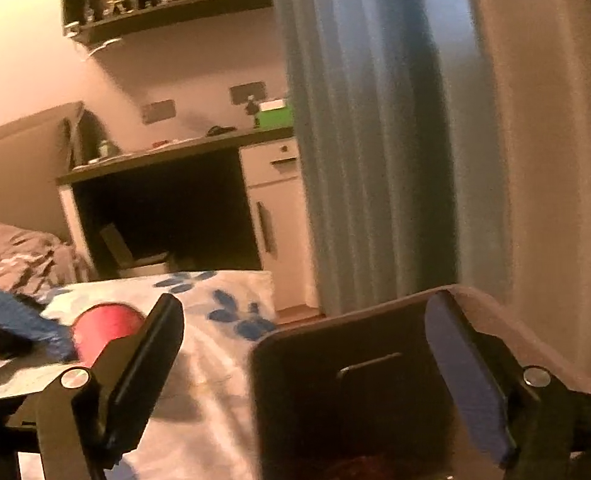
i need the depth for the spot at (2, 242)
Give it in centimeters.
The spot at (2, 242) lies at roughly 133.2 cm from the camera.
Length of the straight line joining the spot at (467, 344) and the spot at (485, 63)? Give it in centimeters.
The spot at (467, 344) and the spot at (485, 63) sit about 43.6 cm from each other.
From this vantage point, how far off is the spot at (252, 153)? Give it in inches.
In camera coordinates, the spot at (252, 153) has a depth of 53.4 in.
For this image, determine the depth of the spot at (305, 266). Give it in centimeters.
Measured from the camera, the spot at (305, 266) is 151.3 cm away.
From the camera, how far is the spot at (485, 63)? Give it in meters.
The spot at (485, 63) sits 0.399 m from the camera.
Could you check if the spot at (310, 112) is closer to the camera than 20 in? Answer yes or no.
No
